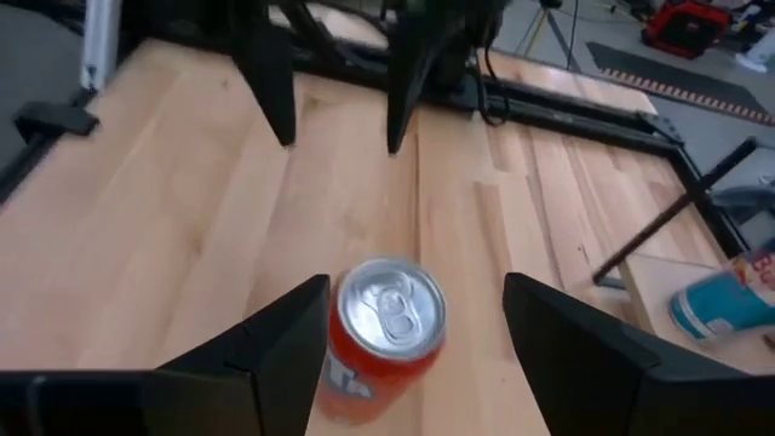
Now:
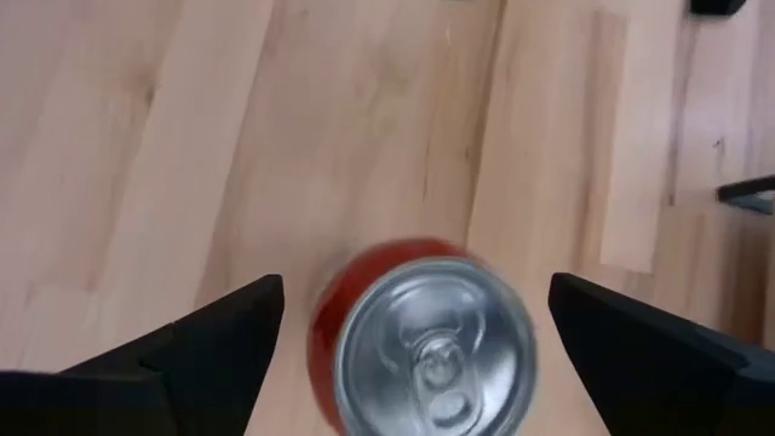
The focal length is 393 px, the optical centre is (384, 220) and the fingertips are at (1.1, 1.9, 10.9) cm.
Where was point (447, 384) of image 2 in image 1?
[398, 312]
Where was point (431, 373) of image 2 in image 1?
[388, 307]
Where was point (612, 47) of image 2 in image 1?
[491, 201]
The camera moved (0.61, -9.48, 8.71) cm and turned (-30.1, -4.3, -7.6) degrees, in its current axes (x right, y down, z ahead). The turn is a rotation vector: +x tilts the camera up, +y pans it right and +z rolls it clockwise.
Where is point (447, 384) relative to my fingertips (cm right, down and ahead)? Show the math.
In image 1: (398, 312)
Lens distortion: small
With the camera's turn undone = (398, 312) rotated by (30.1, 4.3, 7.6) degrees = (430, 104)
Disparity in y = 104 - 384 = -280 px
Pixels from centre = 104 - 220 = -116 px
Depth = (focal length * move down - pixels from centre * move ahead) / disparity = (393 * (-9.48) - (-116) * 8.71) / (-280) = (-3725.64 - (-1010.36)) / (-280) = -2715.28 / (-280) = 9.7 cm
Right of the camera = (x - centre x) * depth / focal length = (447 - 384) * 9.7 / 393 = 1.6 cm
Down from the camera = (y - centre y) * depth / focal length = (384 - 220) * 9.7 / 393 = 4.0 cm
From the fingertips = (right, down, depth) - fingertips = (1.6, 4.0, 9.7) - (1.1, 1.9, 10.9) = (0.5, 2.1, -1.2) cm
Between the fingers? maybe
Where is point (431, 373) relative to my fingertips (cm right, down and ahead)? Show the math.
In image 1: (388, 307)
Lens distortion: small
With the camera's turn undone = (388, 307) rotated by (30.1, 4.3, 7.6) degrees = (421, 98)
Disparity in y = 98 - 373 = -275 px
Pixels from centre = 98 - 220 = -122 px
Depth = (focal length * move down - pixels from centre * move ahead) / disparity = (393 * (-9.48) - (-122) * 8.71) / (-275) = (-3725.64 - (-1062.62)) / (-275) = -2663.02 / (-275) = 9.7 cm
Right of the camera = (x - centre x) * depth / focal length = (431 - 384) * 9.7 / 393 = 1.2 cm
Down from the camera = (y - centre y) * depth / focal length = (373 - 220) * 9.7 / 393 = 3.8 cm
From the fingertips = (right, down, depth) - fingertips = (1.2, 3.8, 9.7) - (1.1, 1.9, 10.9) = (0.1, 1.9, -1.2) cm
Between the fingers? maybe
